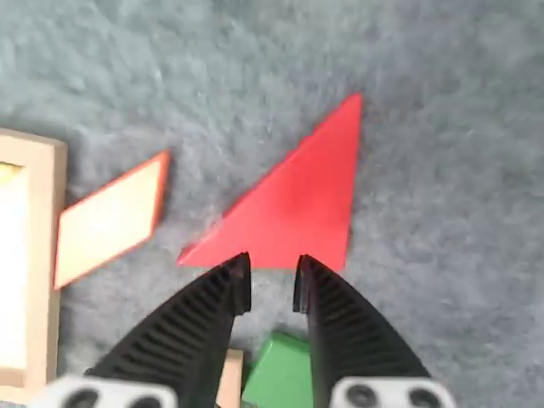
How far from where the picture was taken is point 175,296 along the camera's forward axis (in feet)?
0.343

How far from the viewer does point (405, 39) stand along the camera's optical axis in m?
0.138

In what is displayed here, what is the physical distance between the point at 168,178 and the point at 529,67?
0.468ft

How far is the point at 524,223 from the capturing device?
15.8 cm

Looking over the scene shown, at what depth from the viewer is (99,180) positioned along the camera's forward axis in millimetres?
155

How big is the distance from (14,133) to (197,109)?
69 millimetres

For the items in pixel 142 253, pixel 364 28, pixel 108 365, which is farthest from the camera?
pixel 142 253

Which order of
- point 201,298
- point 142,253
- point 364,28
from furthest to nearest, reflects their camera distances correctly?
1. point 142,253
2. point 364,28
3. point 201,298

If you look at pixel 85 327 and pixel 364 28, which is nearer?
pixel 364 28

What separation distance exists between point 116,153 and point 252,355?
0.108m

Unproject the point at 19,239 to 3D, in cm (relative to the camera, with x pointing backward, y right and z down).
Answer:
(-15.7, -10.6, 1.4)

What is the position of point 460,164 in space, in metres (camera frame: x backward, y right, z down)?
(-0.152, 0.071, -0.016)

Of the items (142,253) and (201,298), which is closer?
(201,298)

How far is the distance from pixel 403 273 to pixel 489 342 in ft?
0.178

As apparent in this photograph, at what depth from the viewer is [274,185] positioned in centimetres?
15.0

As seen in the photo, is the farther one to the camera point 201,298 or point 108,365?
point 201,298

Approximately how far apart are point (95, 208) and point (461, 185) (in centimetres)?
14.5

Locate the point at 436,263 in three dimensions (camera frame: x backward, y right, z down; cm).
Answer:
(-16.5, 6.7, 2.6)

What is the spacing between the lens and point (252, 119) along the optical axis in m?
0.148

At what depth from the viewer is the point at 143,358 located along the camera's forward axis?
0.274 feet

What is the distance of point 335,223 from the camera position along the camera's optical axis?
0.155 m

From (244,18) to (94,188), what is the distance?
89mm

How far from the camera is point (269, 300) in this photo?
172 mm
